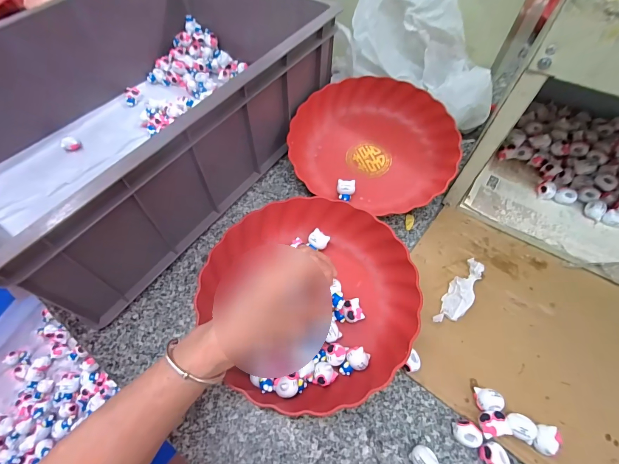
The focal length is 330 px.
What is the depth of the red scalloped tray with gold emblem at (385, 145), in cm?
50.0
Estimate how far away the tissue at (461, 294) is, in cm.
39.4
